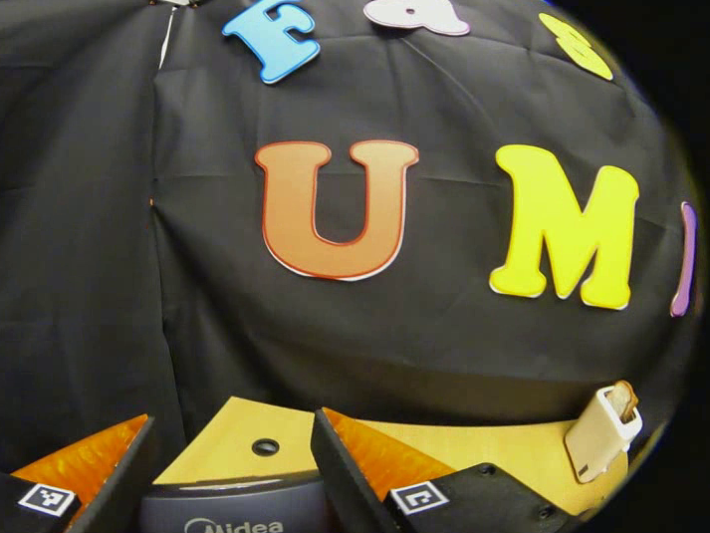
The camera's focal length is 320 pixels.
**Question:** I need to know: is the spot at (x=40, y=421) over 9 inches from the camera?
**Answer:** yes

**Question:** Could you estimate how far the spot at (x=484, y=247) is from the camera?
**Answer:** 20.8 inches

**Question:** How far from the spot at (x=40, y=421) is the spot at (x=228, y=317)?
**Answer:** 25.2 inches

